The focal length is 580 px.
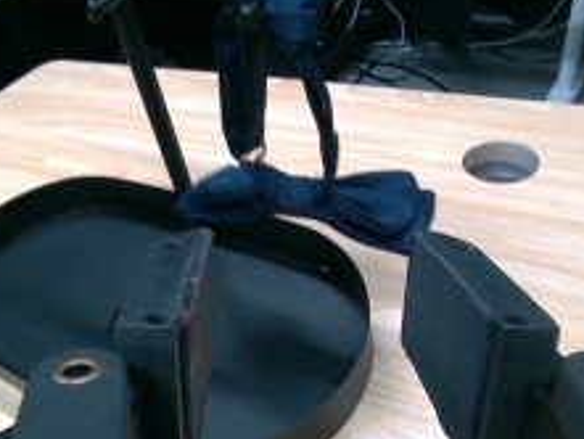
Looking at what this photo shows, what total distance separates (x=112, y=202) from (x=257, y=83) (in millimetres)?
233

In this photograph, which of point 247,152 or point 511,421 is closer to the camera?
point 511,421

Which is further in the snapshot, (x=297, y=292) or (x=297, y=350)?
(x=297, y=292)

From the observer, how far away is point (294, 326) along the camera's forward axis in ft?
1.031

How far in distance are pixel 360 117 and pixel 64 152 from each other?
26.5cm

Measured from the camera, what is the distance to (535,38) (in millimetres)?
1881

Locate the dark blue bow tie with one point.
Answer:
(305, 199)

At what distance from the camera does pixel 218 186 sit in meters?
0.264

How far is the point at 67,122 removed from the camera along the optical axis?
56.0 cm

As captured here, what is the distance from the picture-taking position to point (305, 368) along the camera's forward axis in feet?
0.958

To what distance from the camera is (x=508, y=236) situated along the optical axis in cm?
34.7

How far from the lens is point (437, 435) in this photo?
0.258 metres

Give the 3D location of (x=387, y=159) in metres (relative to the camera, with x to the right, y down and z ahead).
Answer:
(0.068, -0.043, 0.426)

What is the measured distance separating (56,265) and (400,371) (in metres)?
0.244

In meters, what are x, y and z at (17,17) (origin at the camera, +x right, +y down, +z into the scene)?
(-0.644, -0.472, 1.339)

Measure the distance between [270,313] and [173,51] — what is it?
1.436 m

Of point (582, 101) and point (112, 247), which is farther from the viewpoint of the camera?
point (582, 101)

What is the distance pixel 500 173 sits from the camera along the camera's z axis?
16.45 inches
